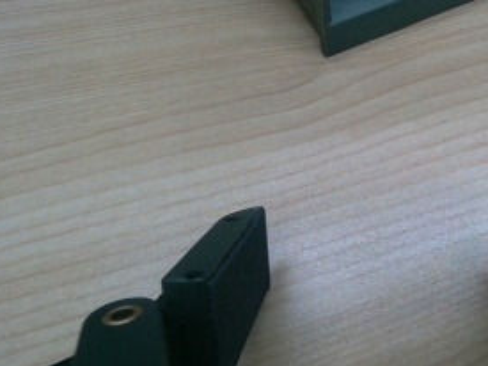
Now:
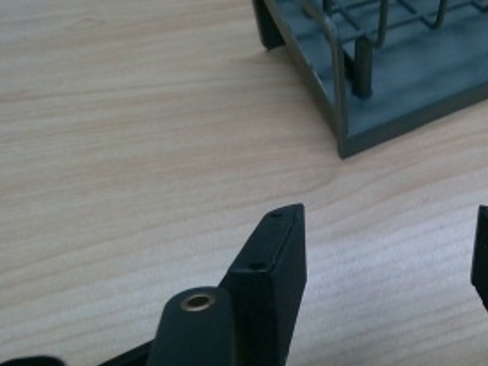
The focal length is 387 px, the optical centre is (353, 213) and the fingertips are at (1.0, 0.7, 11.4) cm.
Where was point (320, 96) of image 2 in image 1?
out of view
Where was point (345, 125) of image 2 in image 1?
[326, 11]
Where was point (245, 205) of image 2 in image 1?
[215, 105]
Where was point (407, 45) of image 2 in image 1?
out of view
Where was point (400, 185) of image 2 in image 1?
[393, 81]
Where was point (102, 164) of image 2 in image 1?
[48, 69]
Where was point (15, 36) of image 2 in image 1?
out of view
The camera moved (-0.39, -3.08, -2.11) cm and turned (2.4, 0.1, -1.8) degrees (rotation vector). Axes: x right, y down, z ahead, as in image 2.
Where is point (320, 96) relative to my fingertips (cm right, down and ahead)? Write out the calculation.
Match in image 1: out of view, so can't triangulate
Depth by eye: about 17.6 cm
Right of the camera = (x - centre x) * depth / focal length = (320 - 353) * 17.6 / 387 = -1.5 cm
Down from the camera = (y - centre y) * depth / focal length = (96 - 213) * 17.6 / 387 = -5.3 cm
Offset = (right, down, depth) - fingertips = (-1.5, -5.3, 17.6) - (1.0, 0.7, 11.4) = (-2.5, -6.0, 6.2) cm
If I closed now, would that point be between the fingertips? no
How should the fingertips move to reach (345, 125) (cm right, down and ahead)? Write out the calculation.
Match in image 1: (326, 11)
Lens distortion: small
Without the rotation = (326, 11) rotated by (-2.4, -0.1, 1.8) degrees = (332, 30)
Disparity in y = 30 - 125 = -95 px
Pixels from centre = 30 - 213 = -183 px
Depth = (focal length * move down - pixels from centre * move ahead) / disparity = (387 * (-3.08) - (-183) * (-2.11)) / (-95) = (-1191.96 - 386.13) / (-95) = -1578.09 / (-95) = 16.6 cm
Right of the camera = (x - centre x) * depth / focal length = (345 - 353) * 16.6 / 387 = -0.3 cm
Down from the camera = (y - centre y) * depth / focal length = (125 - 213) * 16.6 / 387 = -3.8 cm
Offset = (right, down, depth) - fingertips = (-0.3, -3.8, 16.6) - (1.0, 0.7, 11.4) = (-1.3, -4.5, 5.2) cm
If I closed now, would that point be between the fingertips? no
